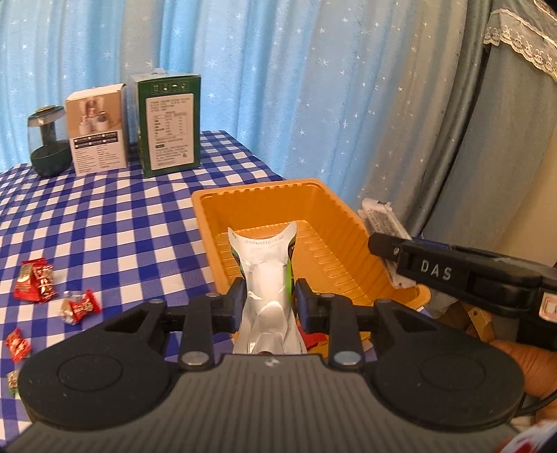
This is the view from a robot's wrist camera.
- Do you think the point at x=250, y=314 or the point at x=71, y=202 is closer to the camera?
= point at x=250, y=314
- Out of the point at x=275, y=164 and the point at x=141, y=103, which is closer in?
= point at x=141, y=103
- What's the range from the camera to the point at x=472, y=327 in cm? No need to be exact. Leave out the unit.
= 90
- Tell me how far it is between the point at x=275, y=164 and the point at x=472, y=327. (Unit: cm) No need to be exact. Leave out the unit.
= 120
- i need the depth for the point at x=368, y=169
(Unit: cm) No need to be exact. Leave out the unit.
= 110
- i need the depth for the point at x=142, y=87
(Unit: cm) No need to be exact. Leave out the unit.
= 38
